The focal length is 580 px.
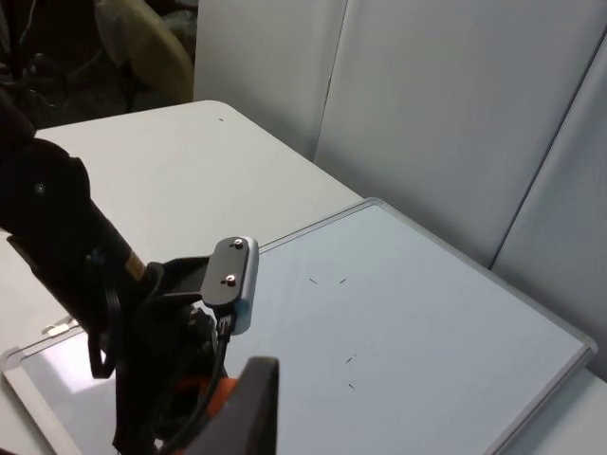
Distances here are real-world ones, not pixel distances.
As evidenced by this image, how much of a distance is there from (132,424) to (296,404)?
0.254 m

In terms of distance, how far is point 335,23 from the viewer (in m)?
0.939

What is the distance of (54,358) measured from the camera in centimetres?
58.9

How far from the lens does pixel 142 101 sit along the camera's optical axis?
262.6 centimetres

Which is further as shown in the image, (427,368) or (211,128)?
(211,128)

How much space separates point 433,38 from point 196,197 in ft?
1.342

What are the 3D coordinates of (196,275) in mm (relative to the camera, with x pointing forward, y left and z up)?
(398, 73, -21)

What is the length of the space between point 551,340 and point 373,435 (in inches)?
11.85

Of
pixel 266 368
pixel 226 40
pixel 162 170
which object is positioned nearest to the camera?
pixel 266 368

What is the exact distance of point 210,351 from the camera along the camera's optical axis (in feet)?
1.373

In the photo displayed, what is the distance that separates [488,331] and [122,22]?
2.194 metres

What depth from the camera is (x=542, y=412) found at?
2.146ft

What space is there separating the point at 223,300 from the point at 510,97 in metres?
0.552

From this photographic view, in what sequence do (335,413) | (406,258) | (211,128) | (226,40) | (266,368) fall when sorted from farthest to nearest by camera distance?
(226,40)
(211,128)
(406,258)
(335,413)
(266,368)

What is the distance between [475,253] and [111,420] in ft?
1.859

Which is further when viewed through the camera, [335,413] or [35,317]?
[35,317]

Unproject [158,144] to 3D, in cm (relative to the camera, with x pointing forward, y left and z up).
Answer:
(97.1, 24.1, 16.7)

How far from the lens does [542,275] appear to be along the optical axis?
799 mm

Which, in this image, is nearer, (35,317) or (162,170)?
(35,317)

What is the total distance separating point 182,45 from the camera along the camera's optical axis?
2298 mm

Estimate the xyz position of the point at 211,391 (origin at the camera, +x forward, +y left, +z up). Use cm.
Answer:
(37.5, 5.9, -9.6)

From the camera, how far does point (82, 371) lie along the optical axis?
1.913 ft

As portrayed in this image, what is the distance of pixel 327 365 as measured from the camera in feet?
2.110
